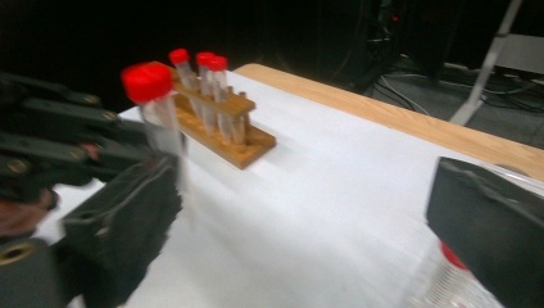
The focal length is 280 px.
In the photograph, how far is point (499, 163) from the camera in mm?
363

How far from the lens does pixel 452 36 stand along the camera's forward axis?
4.370 ft

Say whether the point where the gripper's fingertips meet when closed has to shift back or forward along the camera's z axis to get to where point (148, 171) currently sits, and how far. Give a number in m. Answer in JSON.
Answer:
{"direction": "back", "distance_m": 0.036}

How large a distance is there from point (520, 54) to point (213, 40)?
1443mm

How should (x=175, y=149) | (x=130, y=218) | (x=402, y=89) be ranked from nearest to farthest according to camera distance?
1. (x=130, y=218)
2. (x=175, y=149)
3. (x=402, y=89)

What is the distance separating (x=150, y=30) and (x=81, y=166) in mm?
1139

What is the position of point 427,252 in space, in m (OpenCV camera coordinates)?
(0.146, 0.092, 0.258)

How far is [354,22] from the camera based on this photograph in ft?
4.454

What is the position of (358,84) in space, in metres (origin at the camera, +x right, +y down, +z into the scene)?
(0.516, -0.412, 1.653)

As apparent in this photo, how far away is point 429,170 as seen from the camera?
338 millimetres

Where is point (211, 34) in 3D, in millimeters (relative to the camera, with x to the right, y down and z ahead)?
(-295, -582, 1355)

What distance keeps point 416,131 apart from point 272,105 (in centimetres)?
23.4

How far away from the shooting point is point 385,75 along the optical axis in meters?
1.894

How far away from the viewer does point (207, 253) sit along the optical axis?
276mm

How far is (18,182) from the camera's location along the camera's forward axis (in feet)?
0.397

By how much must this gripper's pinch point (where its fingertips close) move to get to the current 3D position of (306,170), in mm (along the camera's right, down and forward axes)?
(35, 15, 244)

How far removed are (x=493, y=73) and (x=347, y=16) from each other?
3.608ft

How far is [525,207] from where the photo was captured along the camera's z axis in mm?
61

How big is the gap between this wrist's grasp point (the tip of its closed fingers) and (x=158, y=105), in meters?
0.069

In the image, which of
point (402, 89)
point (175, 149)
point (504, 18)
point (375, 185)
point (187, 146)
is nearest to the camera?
point (175, 149)

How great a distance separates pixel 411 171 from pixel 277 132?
18.9 centimetres

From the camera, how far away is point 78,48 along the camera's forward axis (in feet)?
2.918

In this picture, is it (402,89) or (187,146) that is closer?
(187,146)

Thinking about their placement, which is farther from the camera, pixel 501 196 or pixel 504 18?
pixel 504 18

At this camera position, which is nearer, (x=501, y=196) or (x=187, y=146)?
(x=501, y=196)

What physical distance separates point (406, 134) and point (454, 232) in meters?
0.350

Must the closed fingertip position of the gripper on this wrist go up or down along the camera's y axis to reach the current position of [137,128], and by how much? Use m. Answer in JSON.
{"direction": "up", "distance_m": 0.020}
